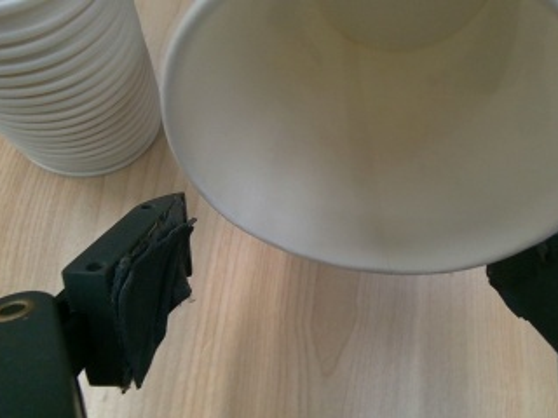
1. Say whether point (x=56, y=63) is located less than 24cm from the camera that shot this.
Yes.
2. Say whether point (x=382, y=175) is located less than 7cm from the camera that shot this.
No.
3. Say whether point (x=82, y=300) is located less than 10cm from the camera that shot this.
Yes.
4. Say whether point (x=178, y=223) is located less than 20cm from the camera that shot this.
Yes.
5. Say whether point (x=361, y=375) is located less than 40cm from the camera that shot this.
Yes.
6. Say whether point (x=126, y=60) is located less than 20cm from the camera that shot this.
Yes.
